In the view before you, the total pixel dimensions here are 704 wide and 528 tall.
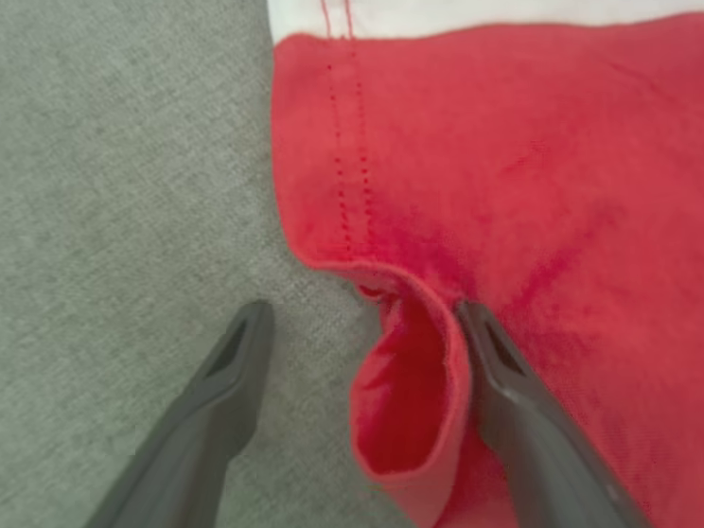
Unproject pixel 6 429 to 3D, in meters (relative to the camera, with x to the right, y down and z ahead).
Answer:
(-0.068, 0.032, 0.085)

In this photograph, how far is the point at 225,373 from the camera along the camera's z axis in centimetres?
8.1

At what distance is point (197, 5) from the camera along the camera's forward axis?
124 millimetres

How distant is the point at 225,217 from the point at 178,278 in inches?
0.68

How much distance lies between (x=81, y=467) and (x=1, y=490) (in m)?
0.016

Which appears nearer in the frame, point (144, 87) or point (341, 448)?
point (341, 448)

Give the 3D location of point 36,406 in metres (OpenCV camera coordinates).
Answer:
(-0.063, 0.028, 0.087)

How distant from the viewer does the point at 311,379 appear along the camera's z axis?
9.4 cm

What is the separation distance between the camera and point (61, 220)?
100mm

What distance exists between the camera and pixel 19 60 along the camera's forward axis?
0.115 m

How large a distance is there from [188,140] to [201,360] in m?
0.052

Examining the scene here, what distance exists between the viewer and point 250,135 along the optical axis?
0.363 ft

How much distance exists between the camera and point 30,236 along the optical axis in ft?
0.324

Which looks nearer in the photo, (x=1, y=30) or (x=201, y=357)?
(x=201, y=357)

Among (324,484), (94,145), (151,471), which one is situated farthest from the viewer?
(94,145)

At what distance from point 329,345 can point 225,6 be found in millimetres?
94

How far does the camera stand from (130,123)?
110 mm

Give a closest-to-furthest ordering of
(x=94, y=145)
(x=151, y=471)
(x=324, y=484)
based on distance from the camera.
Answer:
(x=151, y=471) → (x=324, y=484) → (x=94, y=145)

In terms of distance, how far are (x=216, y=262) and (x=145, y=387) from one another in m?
0.030

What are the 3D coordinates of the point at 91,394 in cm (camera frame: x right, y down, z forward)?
(-5.2, 2.6, 8.9)

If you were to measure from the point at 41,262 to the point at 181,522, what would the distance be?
6.7cm

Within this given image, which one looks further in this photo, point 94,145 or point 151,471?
point 94,145

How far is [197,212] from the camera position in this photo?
10.3 cm
